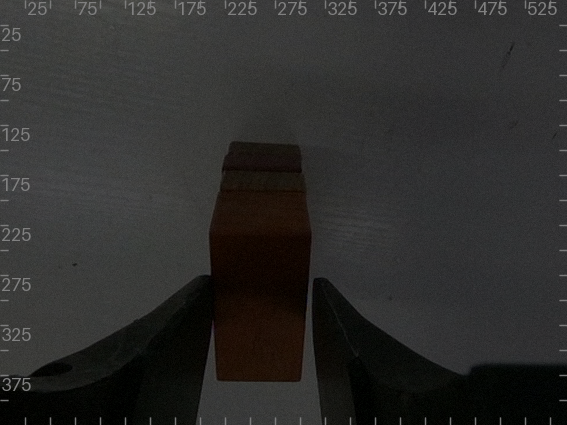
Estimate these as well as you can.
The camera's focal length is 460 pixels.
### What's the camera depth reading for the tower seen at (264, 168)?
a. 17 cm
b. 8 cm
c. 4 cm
a.

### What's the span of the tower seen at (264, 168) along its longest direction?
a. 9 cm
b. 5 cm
a.

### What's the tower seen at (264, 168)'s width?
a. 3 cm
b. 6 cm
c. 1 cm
a.

